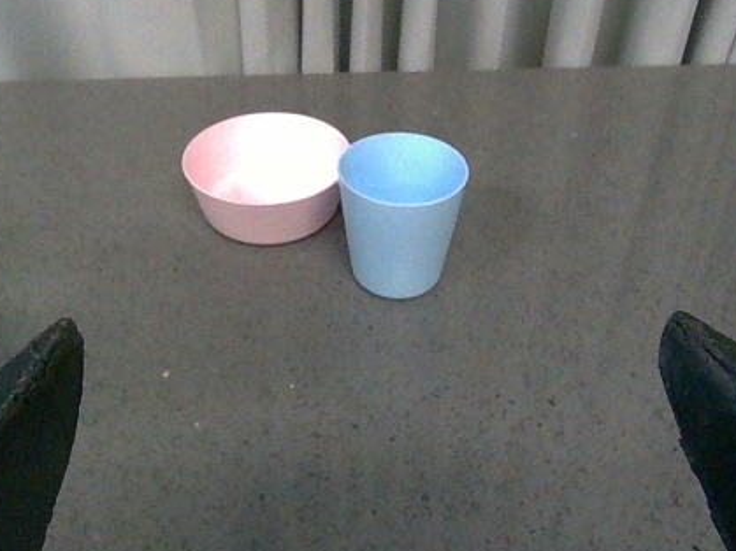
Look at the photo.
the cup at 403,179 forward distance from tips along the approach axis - 31.9 cm.
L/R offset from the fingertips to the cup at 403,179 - Right: 5.0 cm.
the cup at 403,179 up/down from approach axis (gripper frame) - Down: 15.9 cm.
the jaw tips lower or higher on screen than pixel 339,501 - Higher.
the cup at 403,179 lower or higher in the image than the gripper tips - Higher.
